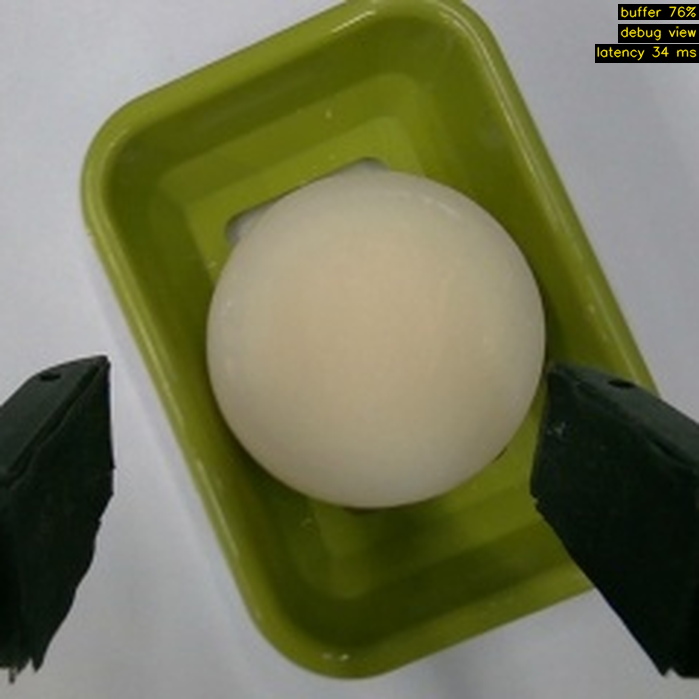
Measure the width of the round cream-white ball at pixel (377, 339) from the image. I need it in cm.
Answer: 6.3 cm wide.
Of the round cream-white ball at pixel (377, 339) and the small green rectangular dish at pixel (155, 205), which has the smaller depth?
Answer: The round cream-white ball.
